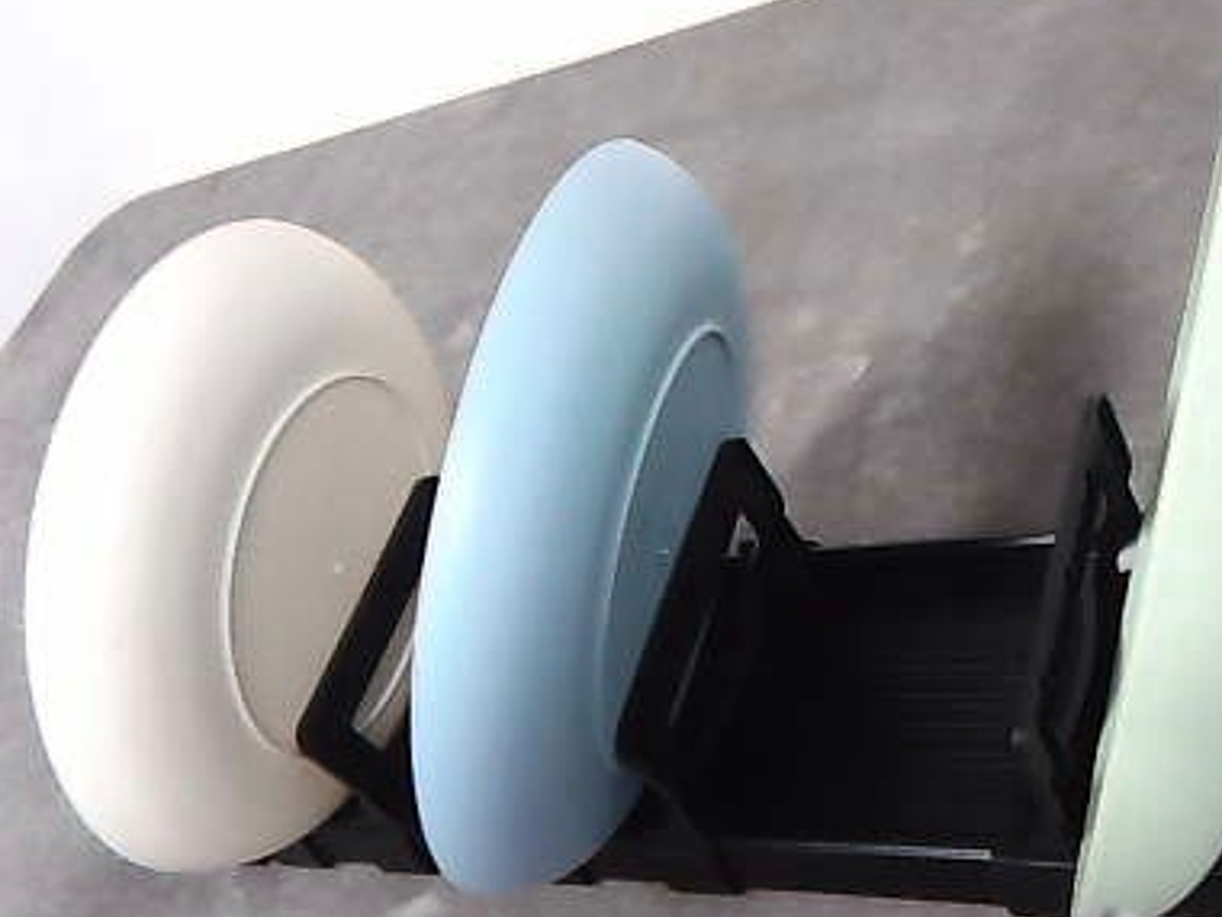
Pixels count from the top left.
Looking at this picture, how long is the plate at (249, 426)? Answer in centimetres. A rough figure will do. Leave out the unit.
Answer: 18
